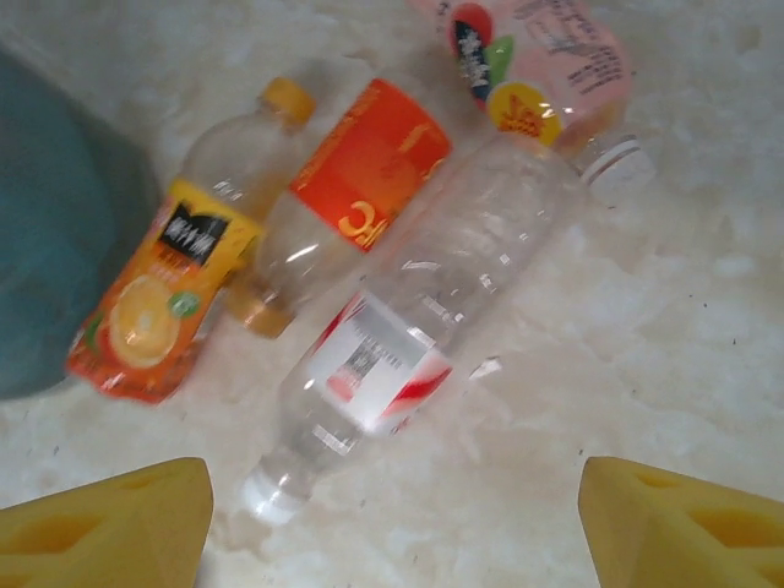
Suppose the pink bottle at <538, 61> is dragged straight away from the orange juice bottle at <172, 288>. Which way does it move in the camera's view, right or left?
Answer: right
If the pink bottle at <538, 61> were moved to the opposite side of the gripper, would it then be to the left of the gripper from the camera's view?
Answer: yes
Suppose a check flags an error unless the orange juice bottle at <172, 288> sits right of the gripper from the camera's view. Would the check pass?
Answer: no
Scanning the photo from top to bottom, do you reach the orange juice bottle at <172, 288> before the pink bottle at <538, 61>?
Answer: no
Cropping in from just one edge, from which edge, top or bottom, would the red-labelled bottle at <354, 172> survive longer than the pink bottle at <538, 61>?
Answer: top
